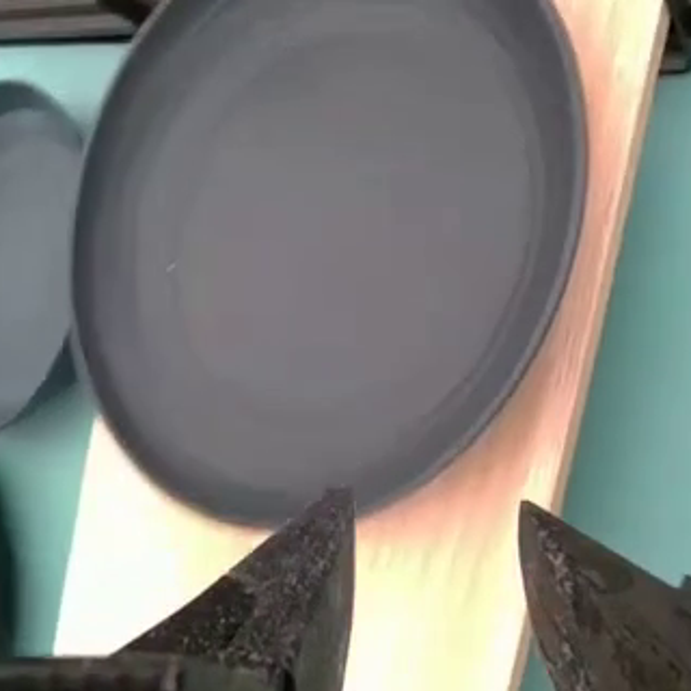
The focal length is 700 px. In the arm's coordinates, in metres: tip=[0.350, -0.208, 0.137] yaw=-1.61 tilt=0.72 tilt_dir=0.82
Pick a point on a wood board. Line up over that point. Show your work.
Wood board: pixel (435, 659)
Going straight down, the gripper lands at: (631, 481)
Gap right in the picture ≈ -0.051 m
Gap up in the picture ≈ -0.054 m
Picture right, in the arm's axes = (cos(yaw), sin(yaw)) = (cos(-1.61), sin(-1.61)) = (-0.039, -0.999)
Picture up, in the arm's axes = (-sin(yaw), cos(yaw)) = (0.999, -0.039)
Move = gap right × picture right + gap up × picture up = -0.051 × (-0.039, -0.999) + (-0.054) × (0.999, -0.039) = (-0.052, 0.053) m
Goal = tip + move = (0.350, -0.208) + (-0.052, 0.053) = (0.298, -0.155) m
Distance to move = √((-0.052)² + 0.053²) = 0.074 m
Lined up before the move (within 0.02 m)? 0.074 ≥ 0.02, so no
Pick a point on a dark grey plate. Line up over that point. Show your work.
Dark grey plate: pixel (335, 173)
Going straight down, the gripper lands at: (631, 481)
Gap right in the picture ≈ -0.085 m
Gap up in the picture ≈ 0.107 m
Picture right, in the arm's axes = (cos(yaw), sin(yaw)) = (cos(-1.61), sin(-1.61)) = (-0.039, -0.999)
Picture up, in the arm's axes = (-sin(yaw), cos(yaw)) = (0.999, -0.039)
Move = gap right × picture right + gap up × picture up = -0.085 × (-0.039, -0.999) + 0.107 × (0.999, -0.039) = (0.110, 0.081) m
Goal = tip + move = (0.350, -0.208) + (0.110, 0.081) = (0.460, -0.127) m
Distance to move = √(0.110² + 0.081²) = 0.137 m
Lined up before the move (within 0.02 m)? 0.137 ≥ 0.02, so no
